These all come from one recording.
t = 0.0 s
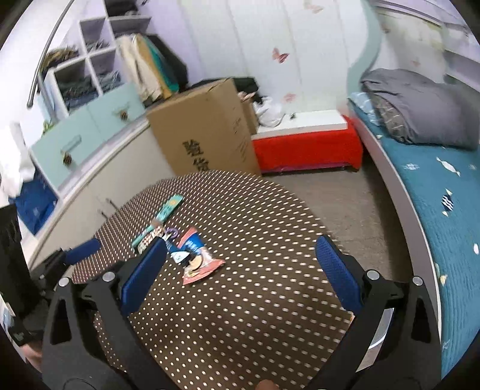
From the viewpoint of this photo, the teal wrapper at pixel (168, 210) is 0.339 meters away.
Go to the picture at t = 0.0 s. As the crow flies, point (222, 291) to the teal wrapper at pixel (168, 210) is 0.199 meters.
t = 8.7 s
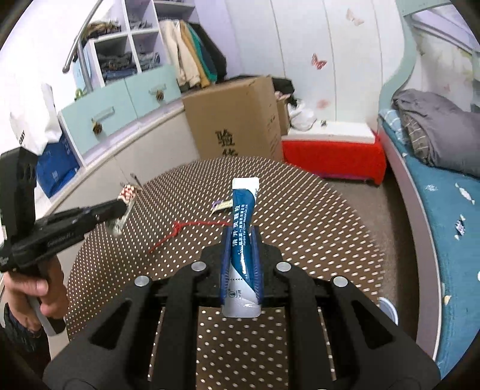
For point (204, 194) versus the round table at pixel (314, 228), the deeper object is point (204, 194).
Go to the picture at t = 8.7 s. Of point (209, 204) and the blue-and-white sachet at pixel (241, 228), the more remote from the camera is point (209, 204).
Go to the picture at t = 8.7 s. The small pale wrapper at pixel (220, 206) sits 0.313 meters from the camera.
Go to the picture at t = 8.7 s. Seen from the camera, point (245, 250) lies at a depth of 0.105 meters.
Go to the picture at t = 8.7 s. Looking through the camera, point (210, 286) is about 0.069 meters away.
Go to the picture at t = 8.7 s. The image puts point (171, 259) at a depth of 0.249 meters.
